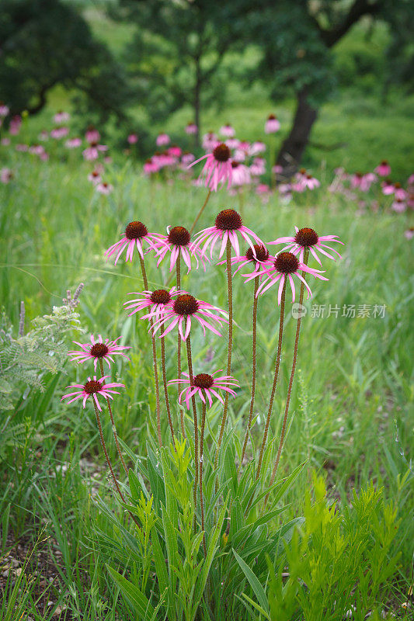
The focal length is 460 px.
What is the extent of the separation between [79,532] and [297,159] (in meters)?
9.91

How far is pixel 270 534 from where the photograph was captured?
114cm

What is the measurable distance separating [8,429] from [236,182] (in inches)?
80.8

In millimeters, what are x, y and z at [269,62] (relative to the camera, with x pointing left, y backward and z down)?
(-1251, -9352, -4995)

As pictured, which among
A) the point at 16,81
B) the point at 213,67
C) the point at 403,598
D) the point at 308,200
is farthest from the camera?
the point at 213,67

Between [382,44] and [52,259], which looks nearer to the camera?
[52,259]

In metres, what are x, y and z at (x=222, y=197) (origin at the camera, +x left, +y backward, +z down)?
(-0.15, -4.37, -1.06)

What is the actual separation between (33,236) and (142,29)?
1004cm

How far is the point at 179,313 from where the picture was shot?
948mm

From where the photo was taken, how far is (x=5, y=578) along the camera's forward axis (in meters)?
1.21

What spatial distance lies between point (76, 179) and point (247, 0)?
624 cm

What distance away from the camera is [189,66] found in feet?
38.0

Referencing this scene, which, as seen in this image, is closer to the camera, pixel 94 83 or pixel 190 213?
pixel 190 213

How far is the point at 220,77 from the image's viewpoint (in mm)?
12297

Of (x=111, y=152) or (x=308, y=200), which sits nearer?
(x=308, y=200)

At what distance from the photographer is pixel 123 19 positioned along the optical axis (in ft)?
35.3

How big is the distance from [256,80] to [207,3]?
2142 mm

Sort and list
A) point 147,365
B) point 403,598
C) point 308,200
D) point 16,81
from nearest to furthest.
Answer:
point 403,598 → point 147,365 → point 308,200 → point 16,81

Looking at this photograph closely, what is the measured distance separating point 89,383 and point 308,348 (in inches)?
57.5

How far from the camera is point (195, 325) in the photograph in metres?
2.22

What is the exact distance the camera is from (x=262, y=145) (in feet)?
17.1

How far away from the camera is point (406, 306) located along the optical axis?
280 centimetres

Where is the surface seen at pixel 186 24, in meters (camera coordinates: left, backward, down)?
(0.48, -10.70, -6.59)
